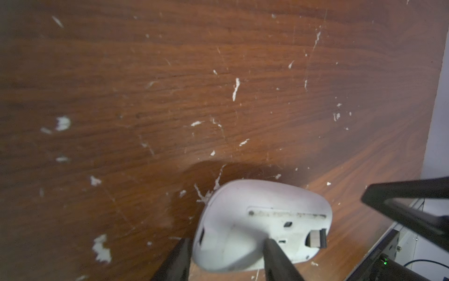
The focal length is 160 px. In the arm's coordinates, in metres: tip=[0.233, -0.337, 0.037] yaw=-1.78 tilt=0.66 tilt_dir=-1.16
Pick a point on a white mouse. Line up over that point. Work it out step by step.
White mouse: at (253, 211)
Spot straight below the gripper: (224, 237)
Error right in the picture ≈ 0.012 m
Error up in the picture ≈ 0.018 m
Picture right, in the arm's axes = (cos(yaw), sin(yaw)) = (cos(-1.78), sin(-1.78)) = (-0.208, -0.978)
Picture up, in the arm's axes = (-sin(yaw), cos(yaw)) = (0.978, -0.208)
Move = error right × picture right + error up × picture up = 0.012 × (-0.208, -0.978) + 0.018 × (0.978, -0.208) = (0.015, -0.015) m
Goal = tip + move = (0.233, -0.337) + (0.015, -0.015) = (0.248, -0.352) m
Length of the move = √(0.015² + (-0.015)²) = 0.021 m
Lined up before the move (within 0.02 m)? 0.021 ≥ 0.02, so no
